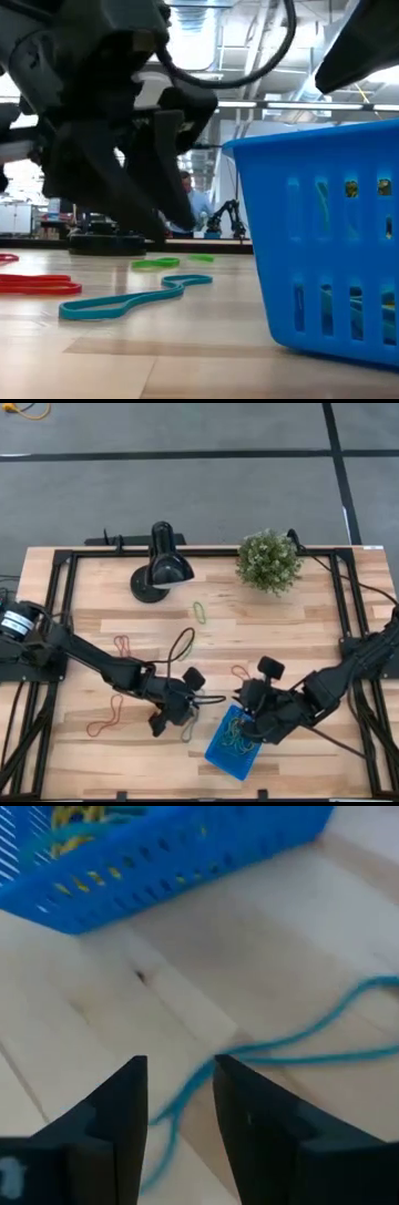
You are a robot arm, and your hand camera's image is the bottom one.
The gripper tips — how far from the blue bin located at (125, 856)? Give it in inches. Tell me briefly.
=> Right now, the blue bin located at (125, 856) is 3.1 inches from the gripper tips.
